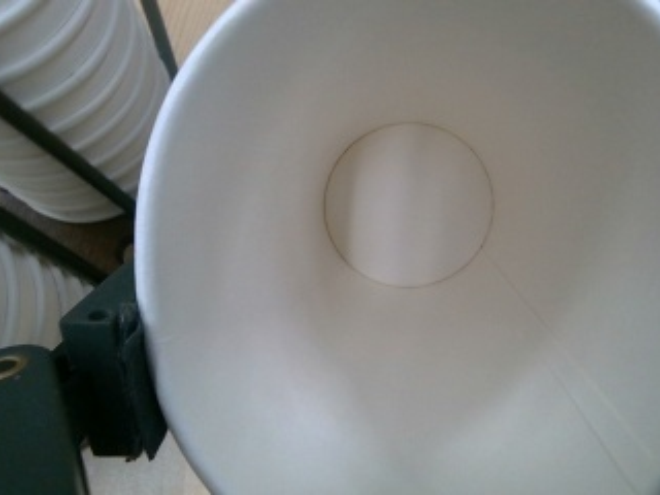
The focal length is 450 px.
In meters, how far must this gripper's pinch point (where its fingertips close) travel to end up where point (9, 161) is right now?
0.137

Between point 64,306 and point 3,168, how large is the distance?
0.181 feet

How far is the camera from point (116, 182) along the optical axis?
0.621 feet

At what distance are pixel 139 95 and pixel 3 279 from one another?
0.082m

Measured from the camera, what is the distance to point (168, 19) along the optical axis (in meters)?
0.263

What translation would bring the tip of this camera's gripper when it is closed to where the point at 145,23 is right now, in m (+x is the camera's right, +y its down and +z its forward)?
(-0.088, -0.092, 0.070)

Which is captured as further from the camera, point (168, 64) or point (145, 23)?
point (168, 64)

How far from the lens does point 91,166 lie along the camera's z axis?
169mm

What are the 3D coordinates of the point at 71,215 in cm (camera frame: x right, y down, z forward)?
(-11.8, -1.5, 20.7)

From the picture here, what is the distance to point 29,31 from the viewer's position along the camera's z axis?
120mm

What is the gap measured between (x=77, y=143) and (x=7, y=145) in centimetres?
2.0

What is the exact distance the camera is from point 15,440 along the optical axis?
0.169 ft

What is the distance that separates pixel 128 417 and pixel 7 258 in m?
0.093

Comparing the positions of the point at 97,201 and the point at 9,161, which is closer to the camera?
the point at 9,161

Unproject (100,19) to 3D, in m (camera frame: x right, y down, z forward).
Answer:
(-0.071, -0.070, 0.140)

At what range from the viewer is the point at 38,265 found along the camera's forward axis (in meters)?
0.148

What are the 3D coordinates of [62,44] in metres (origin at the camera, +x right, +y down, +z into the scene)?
(-0.076, -0.058, 0.130)

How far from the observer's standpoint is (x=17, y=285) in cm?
13.3

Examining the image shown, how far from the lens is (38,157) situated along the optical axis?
0.157m

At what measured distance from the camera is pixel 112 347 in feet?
0.215

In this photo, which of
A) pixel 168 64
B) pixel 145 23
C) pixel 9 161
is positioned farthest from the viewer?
pixel 168 64

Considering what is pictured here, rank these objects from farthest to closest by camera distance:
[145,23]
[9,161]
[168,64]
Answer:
[168,64], [145,23], [9,161]

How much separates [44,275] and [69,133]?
0.159ft
